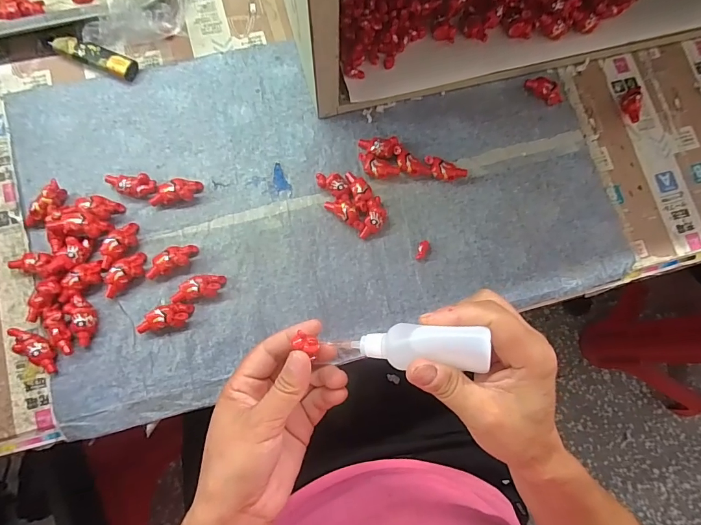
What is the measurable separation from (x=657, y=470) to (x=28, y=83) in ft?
4.667

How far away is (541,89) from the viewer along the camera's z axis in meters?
0.380

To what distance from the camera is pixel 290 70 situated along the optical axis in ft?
1.269

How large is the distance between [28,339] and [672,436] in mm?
1351

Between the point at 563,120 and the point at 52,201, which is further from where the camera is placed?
the point at 563,120

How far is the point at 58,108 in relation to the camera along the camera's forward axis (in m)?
0.369

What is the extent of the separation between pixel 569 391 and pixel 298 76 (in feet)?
3.371

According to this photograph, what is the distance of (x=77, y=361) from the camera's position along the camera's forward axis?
318 millimetres

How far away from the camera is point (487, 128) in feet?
1.250

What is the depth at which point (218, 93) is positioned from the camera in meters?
0.378

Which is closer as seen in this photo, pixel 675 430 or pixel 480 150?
pixel 480 150

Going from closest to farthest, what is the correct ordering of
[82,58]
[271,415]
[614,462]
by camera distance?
[271,415]
[82,58]
[614,462]

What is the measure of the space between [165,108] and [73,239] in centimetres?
13.8

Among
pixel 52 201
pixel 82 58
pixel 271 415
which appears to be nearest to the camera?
pixel 271 415

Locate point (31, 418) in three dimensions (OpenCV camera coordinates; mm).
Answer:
(-245, 121, 309)

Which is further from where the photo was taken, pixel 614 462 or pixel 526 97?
pixel 614 462

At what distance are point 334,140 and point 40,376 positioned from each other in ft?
1.015

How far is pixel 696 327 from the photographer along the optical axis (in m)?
0.866

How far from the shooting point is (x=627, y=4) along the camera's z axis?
0.385m

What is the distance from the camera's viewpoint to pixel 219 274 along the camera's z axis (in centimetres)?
33.9

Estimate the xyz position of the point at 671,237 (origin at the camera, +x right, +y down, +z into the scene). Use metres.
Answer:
(0.302, -0.023, 0.362)

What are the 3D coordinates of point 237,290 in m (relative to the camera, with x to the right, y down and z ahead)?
(-0.094, 0.025, 0.337)

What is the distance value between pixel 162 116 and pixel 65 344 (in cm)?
20.8
